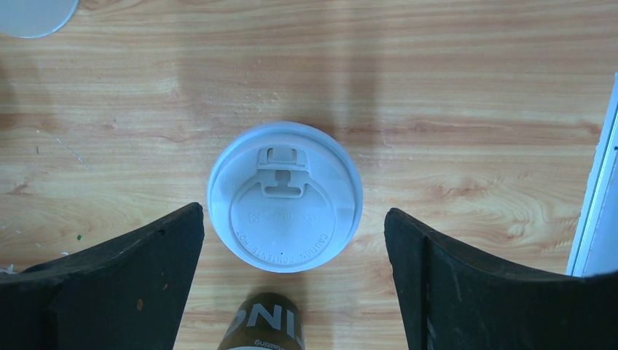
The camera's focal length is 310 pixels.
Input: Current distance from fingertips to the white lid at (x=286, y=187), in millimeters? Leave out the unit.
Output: 23
